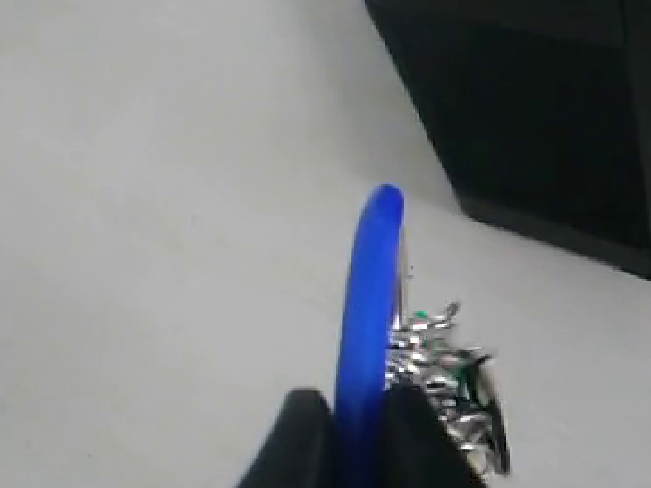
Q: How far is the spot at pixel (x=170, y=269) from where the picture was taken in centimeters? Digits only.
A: 48.3
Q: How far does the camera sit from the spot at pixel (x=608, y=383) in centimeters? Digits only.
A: 37.1
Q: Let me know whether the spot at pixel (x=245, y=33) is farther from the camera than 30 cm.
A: yes
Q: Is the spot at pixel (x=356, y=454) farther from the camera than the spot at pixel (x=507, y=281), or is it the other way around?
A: spot at pixel (x=507, y=281)
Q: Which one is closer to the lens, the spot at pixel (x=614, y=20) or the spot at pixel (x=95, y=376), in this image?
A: spot at pixel (x=614, y=20)
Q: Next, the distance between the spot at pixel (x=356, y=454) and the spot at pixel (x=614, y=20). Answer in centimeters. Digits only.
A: 18.1
